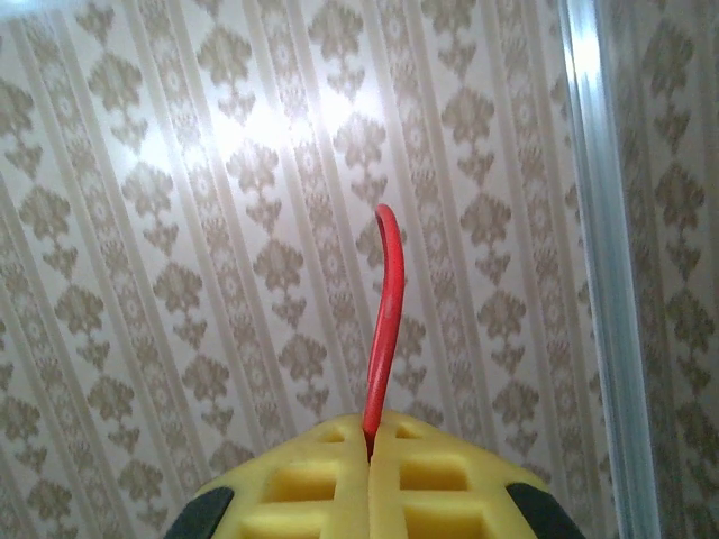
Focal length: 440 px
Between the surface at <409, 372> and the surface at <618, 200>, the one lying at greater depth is the surface at <409, 372>.
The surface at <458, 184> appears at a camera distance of 0.572 metres.
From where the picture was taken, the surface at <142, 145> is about 0.558 metres away.
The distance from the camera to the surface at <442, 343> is 0.612 metres.
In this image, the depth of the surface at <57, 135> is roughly 0.554 metres.
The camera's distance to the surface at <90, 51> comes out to 0.535 metres.
